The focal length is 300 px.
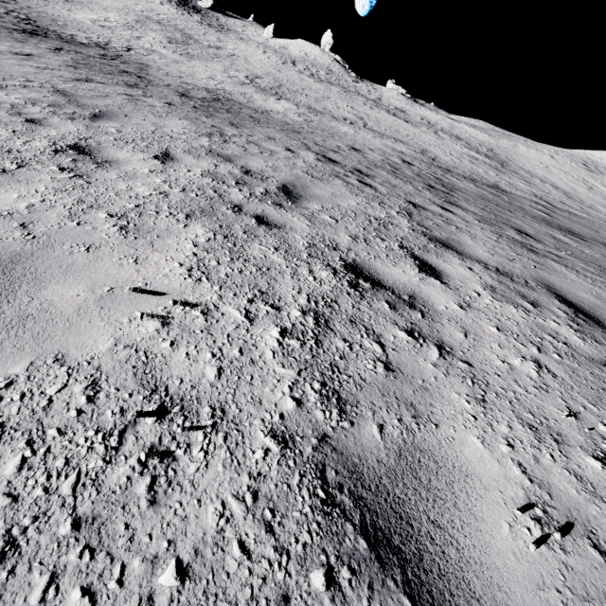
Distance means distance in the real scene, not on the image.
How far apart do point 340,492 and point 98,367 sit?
1335 mm

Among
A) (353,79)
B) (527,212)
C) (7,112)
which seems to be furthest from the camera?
(353,79)

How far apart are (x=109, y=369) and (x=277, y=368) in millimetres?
887

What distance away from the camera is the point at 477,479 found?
1.55 metres

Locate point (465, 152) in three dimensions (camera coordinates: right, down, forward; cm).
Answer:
(1394, -1289, 2602)

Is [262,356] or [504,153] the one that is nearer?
[262,356]

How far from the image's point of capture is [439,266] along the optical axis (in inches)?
148

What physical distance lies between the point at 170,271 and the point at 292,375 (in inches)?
50.8

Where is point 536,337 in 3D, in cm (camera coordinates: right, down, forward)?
(222, 33, 288)

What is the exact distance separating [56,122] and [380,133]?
22.0 meters

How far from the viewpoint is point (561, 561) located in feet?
4.36

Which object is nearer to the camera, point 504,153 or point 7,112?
point 7,112

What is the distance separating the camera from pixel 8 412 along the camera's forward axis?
1294 millimetres

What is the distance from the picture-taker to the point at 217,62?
2948 centimetres

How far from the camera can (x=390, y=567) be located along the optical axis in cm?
117

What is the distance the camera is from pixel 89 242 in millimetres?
2408

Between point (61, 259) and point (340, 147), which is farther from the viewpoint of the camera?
point (340, 147)

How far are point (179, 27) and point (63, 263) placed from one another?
55464mm

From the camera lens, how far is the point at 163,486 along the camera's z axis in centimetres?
120

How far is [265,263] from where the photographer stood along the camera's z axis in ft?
9.13

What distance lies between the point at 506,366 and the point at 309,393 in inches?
67.0

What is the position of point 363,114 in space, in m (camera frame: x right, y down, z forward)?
(5.45, -17.12, 27.45)

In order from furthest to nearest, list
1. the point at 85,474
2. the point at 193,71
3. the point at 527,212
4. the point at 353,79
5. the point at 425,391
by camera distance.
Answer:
the point at 353,79
the point at 193,71
the point at 527,212
the point at 425,391
the point at 85,474
